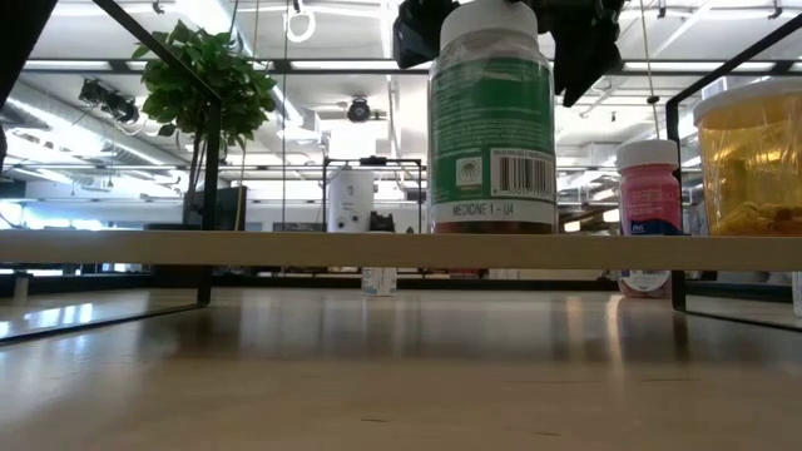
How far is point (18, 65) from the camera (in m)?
0.37
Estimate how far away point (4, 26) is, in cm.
35.2
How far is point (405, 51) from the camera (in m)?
0.30
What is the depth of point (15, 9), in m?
0.35
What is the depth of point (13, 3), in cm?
34.8
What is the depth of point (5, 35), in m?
0.35
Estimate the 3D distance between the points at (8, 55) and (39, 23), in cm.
4.0
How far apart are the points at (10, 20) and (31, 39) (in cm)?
2.0
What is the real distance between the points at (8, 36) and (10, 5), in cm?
2.7
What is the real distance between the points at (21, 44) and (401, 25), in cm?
35.1
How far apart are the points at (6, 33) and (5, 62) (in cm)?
2.5
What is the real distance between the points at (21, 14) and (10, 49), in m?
0.03
